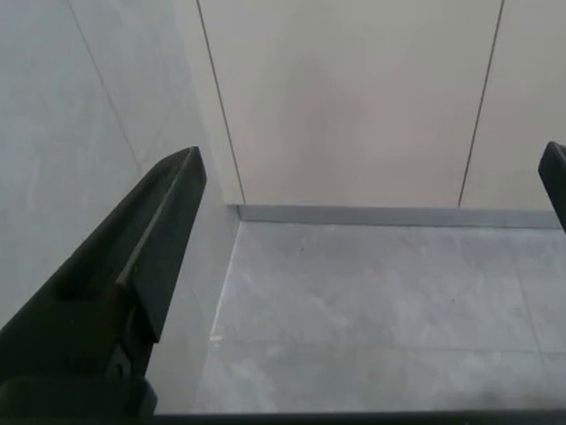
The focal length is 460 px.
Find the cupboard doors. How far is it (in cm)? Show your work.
Location: (357, 48)
Endpoints: (213, 65), (485, 65)
Apparent size = 485 - 213 = 272 px
Physical size ≈ 38.2 cm
Depth = focal length × physical size / apparent size = 460 × 38.2 / 272 = 64.6 cm
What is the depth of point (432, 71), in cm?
64.8
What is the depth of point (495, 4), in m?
0.582
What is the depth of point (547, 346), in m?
0.781
